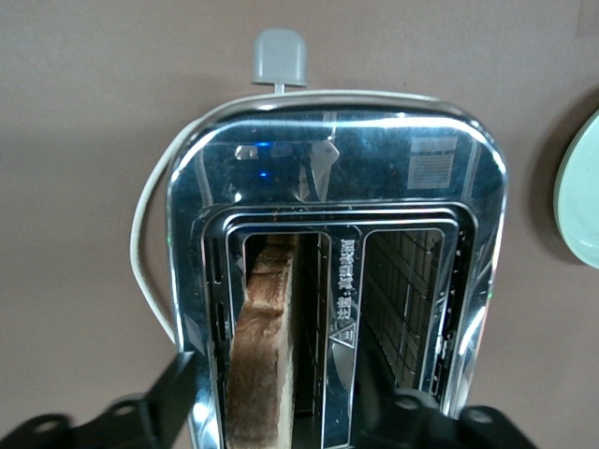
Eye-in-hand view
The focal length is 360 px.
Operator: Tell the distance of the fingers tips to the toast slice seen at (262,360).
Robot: approx. 3.7 cm
